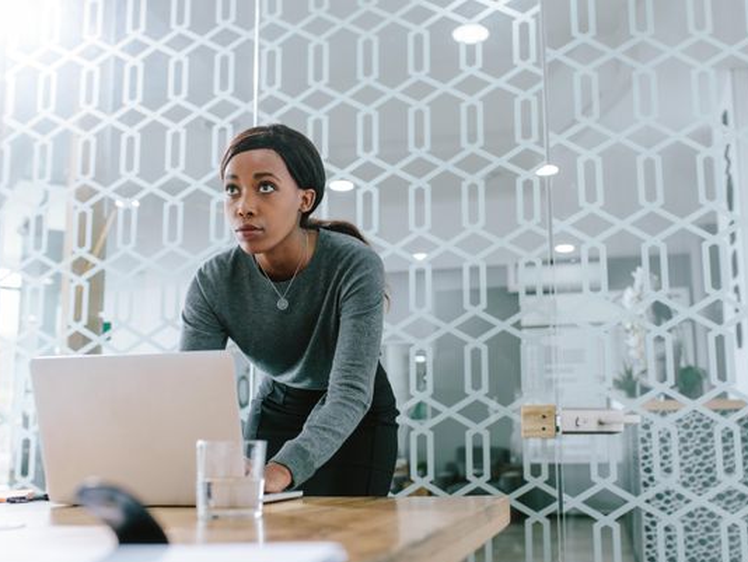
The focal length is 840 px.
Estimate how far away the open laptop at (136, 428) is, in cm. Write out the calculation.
Edge pixels: (38, 428), (242, 429)
Real span: about 28.3 cm
Span in the image = sqrt((242 - 38)^2 + (429 - 428)^2) = 204 px
Depth = focal length * real span / span in the image = 840 * 28.3 / 204 = 116.5 cm
